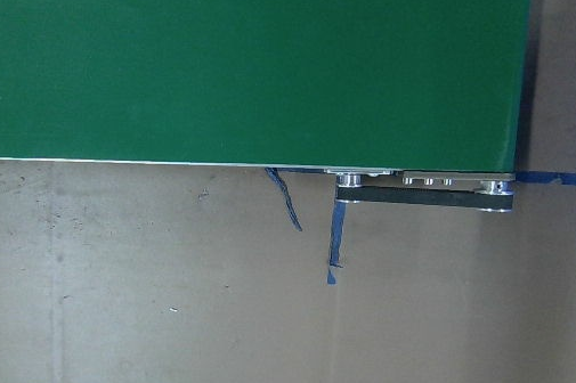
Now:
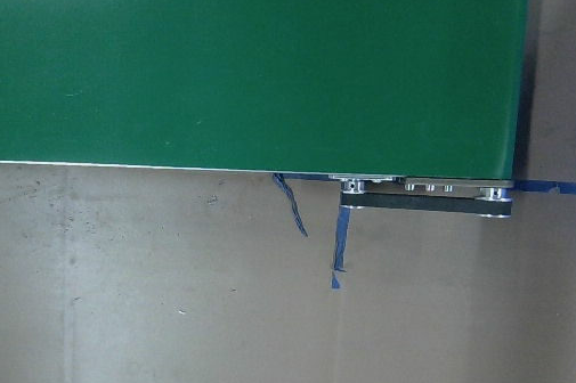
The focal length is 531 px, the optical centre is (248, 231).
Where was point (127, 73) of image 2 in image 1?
[111, 64]
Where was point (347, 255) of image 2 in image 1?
[343, 250]
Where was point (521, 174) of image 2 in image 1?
[522, 166]
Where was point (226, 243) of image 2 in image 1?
[218, 238]
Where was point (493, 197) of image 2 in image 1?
[494, 191]
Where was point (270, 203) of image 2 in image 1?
[264, 197]
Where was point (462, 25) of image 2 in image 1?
[463, 11]
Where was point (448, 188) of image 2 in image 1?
[448, 182]
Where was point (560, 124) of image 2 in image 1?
[563, 113]
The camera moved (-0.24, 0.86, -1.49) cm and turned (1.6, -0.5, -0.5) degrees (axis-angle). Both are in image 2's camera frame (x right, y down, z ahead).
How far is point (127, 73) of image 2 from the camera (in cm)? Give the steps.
Same point in image 1: (111, 64)
Lens distortion: small
With the camera's turn undone = (111, 64) rotated by (-1.6, 0.5, 0.5) degrees = (118, 79)
Parallax in x = 118 - 127 = -9 px, too small to triangulate
Depth by eye ≈ 39.6 cm
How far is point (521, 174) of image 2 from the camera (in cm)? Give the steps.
Same point in image 1: (522, 166)
Lens distortion: small
With the camera's turn undone = (522, 166) rotated by (-1.6, 0.5, 0.5) degrees = (528, 183)
Parallax in y = 183 - 174 = 9 px, too small to triangulate
Depth by eye ≈ 45.5 cm
